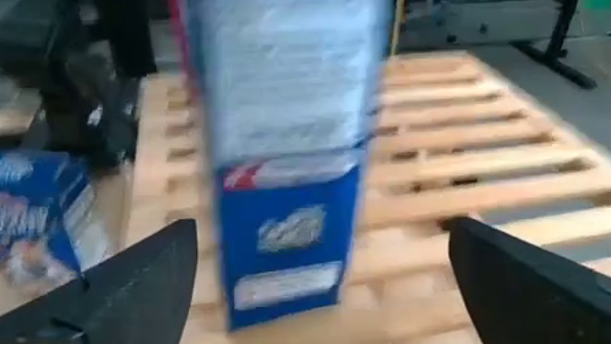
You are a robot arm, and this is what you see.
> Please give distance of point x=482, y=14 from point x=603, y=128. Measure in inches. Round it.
61 in
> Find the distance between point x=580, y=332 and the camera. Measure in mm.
68 mm
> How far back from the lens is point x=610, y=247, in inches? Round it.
8 in
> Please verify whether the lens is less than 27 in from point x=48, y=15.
yes
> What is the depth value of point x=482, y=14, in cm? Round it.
351 cm
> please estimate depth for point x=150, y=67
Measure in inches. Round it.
33 in
